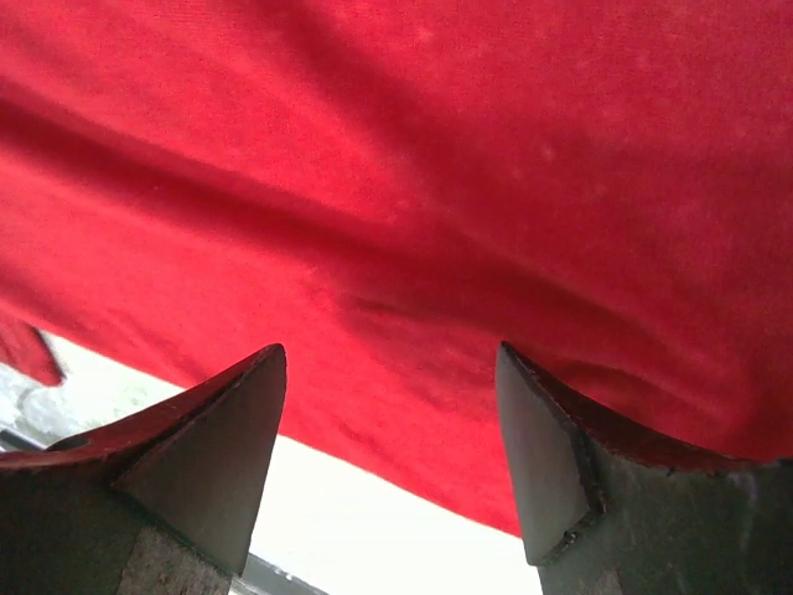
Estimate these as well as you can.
What's the straight-line gap from fingertip to the red cloth at pixel (387, 189)?
1. 5.1 cm
2. 2.3 cm
-> 1
